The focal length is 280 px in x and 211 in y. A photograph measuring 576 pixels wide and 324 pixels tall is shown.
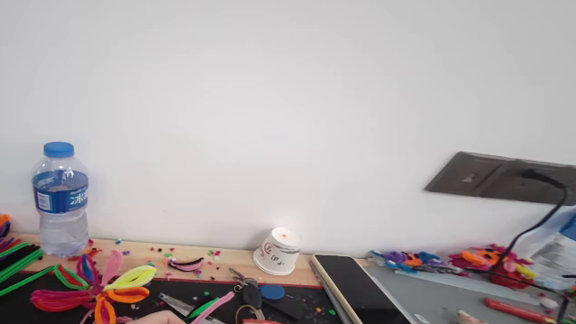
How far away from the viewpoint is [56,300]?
0.859 feet

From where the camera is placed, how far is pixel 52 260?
32.5cm

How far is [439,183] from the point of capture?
499mm

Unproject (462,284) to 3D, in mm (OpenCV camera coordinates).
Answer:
(269, 269, 560)

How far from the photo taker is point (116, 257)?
33.3 cm

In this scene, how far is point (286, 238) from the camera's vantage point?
45.4 cm

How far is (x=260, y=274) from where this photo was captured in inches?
17.36

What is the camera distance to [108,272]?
1.074ft

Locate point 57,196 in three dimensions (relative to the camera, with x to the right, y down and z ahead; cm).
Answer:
(-26.9, 5.4, 27.4)

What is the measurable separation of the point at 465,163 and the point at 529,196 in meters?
0.166

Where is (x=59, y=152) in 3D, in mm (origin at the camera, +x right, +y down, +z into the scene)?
(-256, -15, 266)

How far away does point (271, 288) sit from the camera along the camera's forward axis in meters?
0.401

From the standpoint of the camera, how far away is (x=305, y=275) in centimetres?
47.6

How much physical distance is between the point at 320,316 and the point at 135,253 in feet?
0.946

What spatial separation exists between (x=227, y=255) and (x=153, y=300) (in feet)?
0.505
